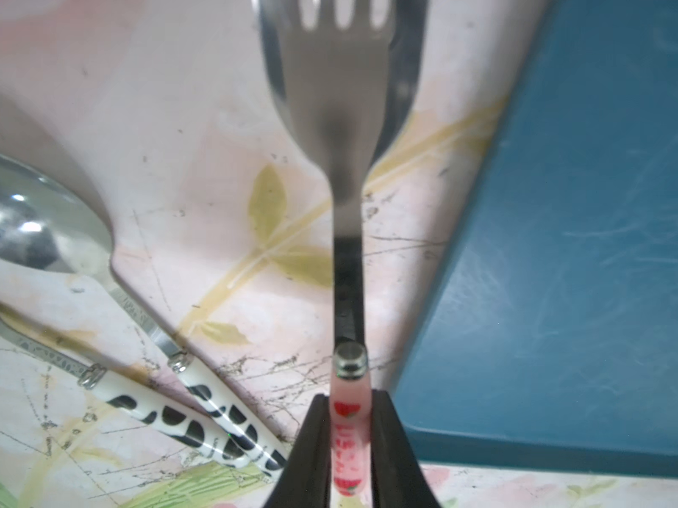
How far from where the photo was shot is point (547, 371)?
13.3 cm

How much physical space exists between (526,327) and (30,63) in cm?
18.4

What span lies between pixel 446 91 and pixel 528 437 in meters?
0.184

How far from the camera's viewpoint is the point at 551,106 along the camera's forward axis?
0.080 m

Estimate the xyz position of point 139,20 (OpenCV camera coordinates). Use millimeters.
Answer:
(-50, -56, 73)

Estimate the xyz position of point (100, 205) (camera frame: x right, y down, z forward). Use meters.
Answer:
(-0.077, -0.015, 0.095)

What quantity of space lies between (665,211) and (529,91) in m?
0.069

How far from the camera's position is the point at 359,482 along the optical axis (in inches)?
3.99

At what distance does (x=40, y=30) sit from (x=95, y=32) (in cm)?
1.3

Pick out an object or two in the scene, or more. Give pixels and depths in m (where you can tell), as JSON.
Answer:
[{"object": "blue tray", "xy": [608, 263], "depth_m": 0.105}, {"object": "fork", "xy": [335, 131]}]

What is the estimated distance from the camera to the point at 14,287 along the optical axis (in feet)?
0.360

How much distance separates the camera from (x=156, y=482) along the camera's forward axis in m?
0.179

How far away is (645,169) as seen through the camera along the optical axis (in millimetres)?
88

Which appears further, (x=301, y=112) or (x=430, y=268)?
(x=430, y=268)

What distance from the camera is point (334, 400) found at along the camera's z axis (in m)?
0.075

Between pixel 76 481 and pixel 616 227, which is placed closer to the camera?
pixel 616 227

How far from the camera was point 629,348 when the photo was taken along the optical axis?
12.6 centimetres

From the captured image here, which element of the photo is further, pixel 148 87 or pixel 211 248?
pixel 211 248
